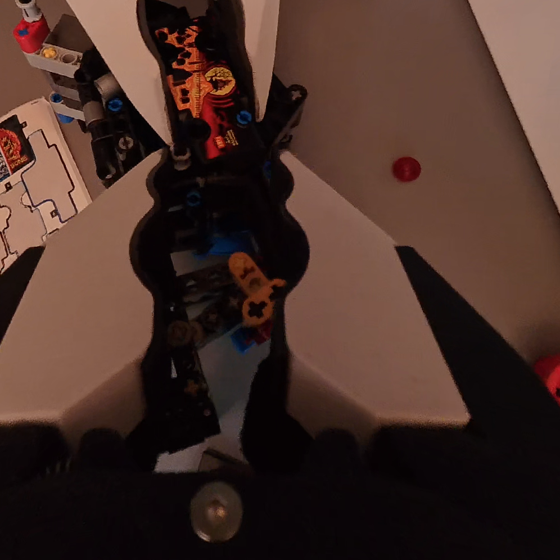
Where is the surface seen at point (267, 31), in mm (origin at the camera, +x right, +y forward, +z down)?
(-4, 134, -81)

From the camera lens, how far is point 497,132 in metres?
0.19

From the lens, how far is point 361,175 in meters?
0.20

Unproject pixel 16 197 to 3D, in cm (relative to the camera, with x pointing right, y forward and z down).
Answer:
(-14.2, 22.3, -4.5)

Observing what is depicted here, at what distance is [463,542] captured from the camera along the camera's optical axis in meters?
0.06

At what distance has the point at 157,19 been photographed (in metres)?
0.15

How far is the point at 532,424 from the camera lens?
72 millimetres

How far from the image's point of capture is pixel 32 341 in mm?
71

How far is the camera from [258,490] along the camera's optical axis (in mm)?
57

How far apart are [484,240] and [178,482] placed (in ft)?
0.55

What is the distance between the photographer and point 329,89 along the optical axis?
20.5 centimetres

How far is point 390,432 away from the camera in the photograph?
0.07 meters

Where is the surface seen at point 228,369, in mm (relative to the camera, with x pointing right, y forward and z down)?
(-24, 199, 35)
